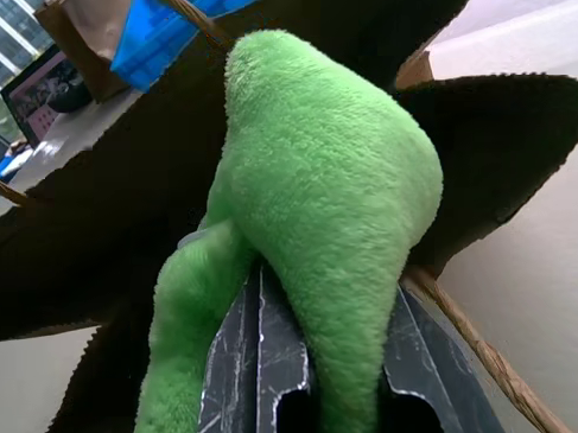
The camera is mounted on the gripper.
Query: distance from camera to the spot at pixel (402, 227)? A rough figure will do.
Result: 7 centimetres.
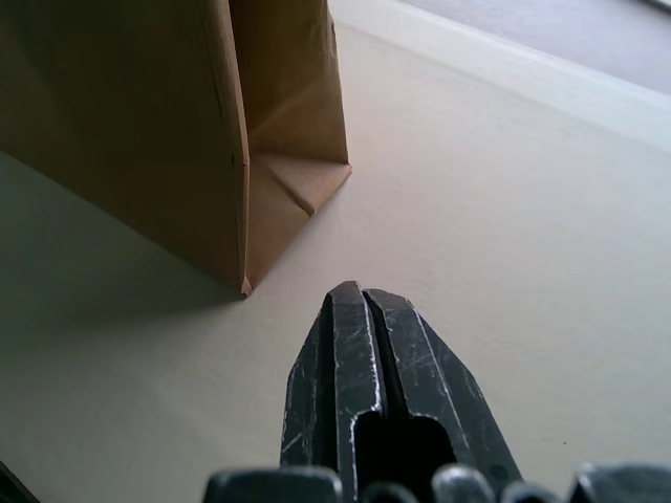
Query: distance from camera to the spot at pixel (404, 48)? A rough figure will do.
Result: 29 centimetres.
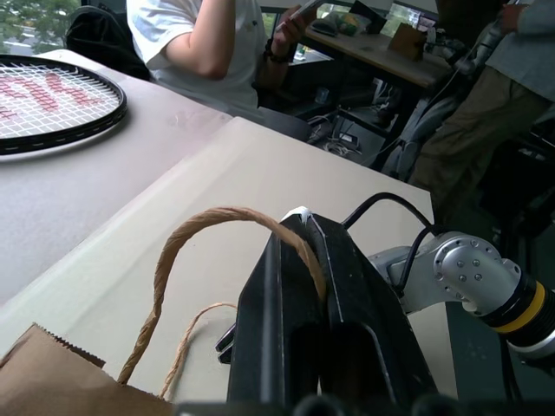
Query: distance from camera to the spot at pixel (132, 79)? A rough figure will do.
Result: 64 centimetres.
